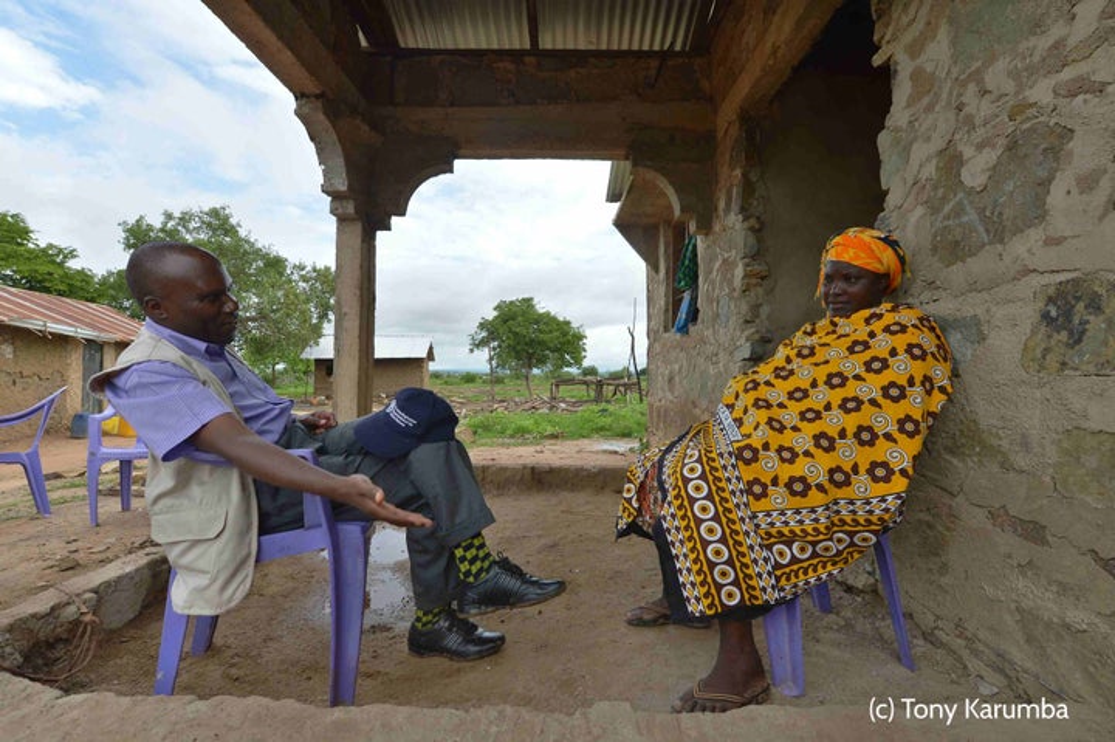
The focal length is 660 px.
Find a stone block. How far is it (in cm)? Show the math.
Position in the image: (1073, 329)
Edges: (1047, 372), (1104, 276)
Apparent size = sqrt((1104 - 1047)**2 + (372 - 276)**2) = 112 px
True size ~ 24.1 cm
Distance from the camera = focal length * true size / apparent size = 660 * 24.1 / 112 = 142.0 cm
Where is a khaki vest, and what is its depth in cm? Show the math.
Position in the image: (197, 502)
Edges: (144, 329), (225, 611)
Apparent size = sqrt((225 - 144)**2 + (611 - 329)**2) = 293 px
True size ~ 68.1 cm
Distance from the camera = focal length * true size / apparent size = 660 * 68.1 / 293 = 153.4 cm
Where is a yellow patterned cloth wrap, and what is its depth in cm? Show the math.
Position in the image: (795, 459)
Edges: (677, 567), (937, 329)
Apparent size = sqrt((937 - 677)**2 + (567 - 329)**2) = 352 px
True size ~ 85.9 cm
Distance from the camera = focal length * true size / apparent size = 660 * 85.9 / 352 = 161.1 cm
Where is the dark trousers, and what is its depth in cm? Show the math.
Position in the image: (401, 487)
Edges: (277, 443), (482, 530)
Apparent size = sqrt((482 - 277)**2 + (530 - 443)**2) = 223 px
True size ~ 62.2 cm
Distance from the camera = focal length * true size / apparent size = 660 * 62.2 / 223 = 184.1 cm
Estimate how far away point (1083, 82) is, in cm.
140.6
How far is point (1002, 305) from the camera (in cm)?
159.3
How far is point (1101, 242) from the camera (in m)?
1.360
